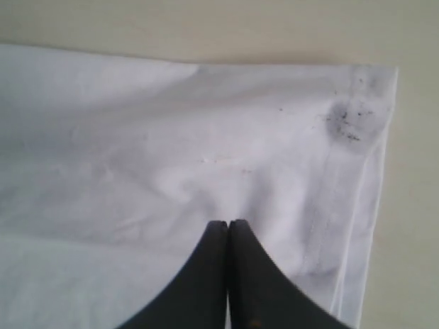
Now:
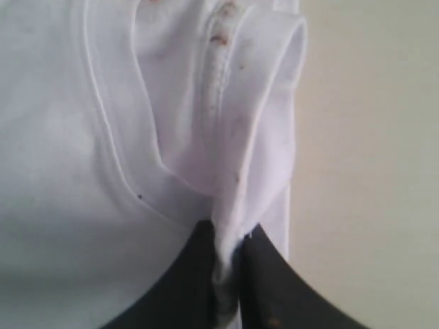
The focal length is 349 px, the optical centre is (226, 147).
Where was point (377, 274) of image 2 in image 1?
out of view
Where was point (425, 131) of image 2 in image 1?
out of view
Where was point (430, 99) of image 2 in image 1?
out of view
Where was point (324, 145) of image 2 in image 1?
out of view
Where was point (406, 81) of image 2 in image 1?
out of view
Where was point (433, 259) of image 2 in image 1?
out of view
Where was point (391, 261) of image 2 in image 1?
out of view
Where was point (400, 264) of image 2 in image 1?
out of view
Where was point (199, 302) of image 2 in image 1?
on the gripper
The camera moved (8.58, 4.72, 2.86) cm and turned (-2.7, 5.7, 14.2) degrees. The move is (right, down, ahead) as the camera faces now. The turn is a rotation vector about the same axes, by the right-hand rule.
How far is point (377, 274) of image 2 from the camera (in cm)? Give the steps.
Match in image 1: out of view, so can't triangulate
Depth ≈ 17.3 cm
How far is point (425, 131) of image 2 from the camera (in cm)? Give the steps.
Match in image 1: out of view, so can't triangulate
Depth ≈ 17.0 cm
